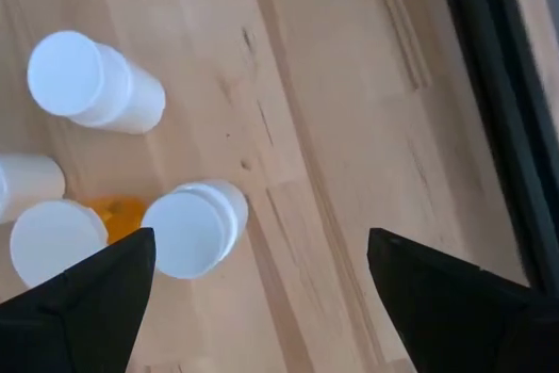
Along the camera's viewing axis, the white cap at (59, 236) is 15.0 centimetres out.
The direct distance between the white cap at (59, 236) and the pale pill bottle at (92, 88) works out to 6.5 centimetres.
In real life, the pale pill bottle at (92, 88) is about 7.3 centimetres long.
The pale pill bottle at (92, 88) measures 3.7 centimetres across.
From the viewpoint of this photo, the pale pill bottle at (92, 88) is 14.1 centimetres away.
